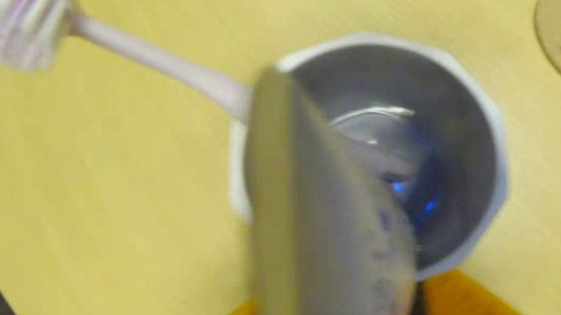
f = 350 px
distance from camera to point (x=149, y=177) ... 0.25 m
depth of point (x=209, y=281) ... 0.23 m
point (x=121, y=239) or point (x=479, y=62) in front ... Point (x=479, y=62)
real distance point (x=209, y=281) to point (x=149, y=177) ... 0.10 m
depth at point (x=144, y=215) ... 0.25 m
measured depth of point (x=98, y=238) ... 0.27 m
point (x=479, y=62) → point (x=98, y=238) length ... 0.34 m
